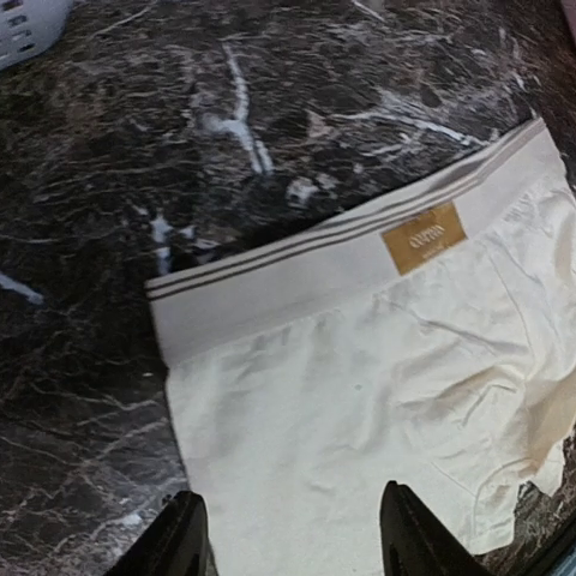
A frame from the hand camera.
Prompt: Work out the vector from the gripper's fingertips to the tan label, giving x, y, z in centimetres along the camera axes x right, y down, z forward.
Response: (6.3, -7.8, 11.0)

